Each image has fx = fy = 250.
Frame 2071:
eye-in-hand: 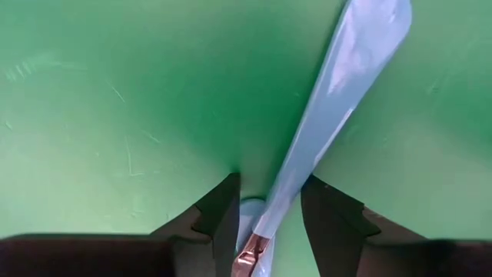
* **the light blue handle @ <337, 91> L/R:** right
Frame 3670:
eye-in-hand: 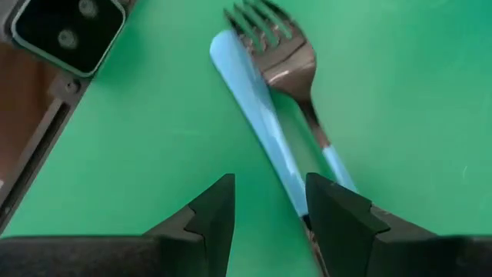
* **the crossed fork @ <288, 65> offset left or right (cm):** 0.8 to the right
